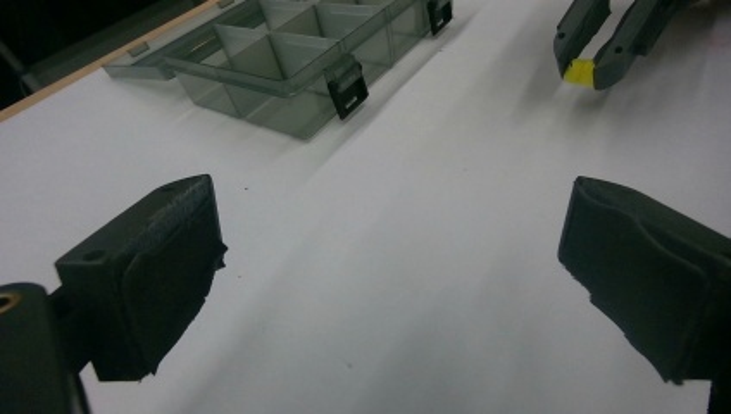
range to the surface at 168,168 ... 24 cm
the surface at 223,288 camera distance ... 16 cm
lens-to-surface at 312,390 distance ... 13 cm
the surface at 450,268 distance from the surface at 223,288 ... 10 cm
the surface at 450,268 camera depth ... 15 cm
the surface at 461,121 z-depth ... 22 cm
